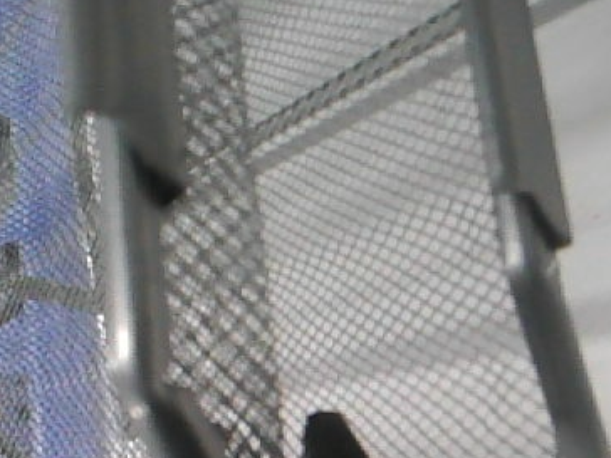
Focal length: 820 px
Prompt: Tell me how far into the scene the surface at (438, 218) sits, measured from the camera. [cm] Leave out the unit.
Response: 21

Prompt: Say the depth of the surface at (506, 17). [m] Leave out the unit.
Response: 0.11

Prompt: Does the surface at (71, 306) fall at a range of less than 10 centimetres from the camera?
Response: no

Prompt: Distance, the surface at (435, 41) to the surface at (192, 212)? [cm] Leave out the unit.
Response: 13

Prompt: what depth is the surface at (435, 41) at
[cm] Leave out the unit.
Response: 21

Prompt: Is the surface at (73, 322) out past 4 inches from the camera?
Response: yes

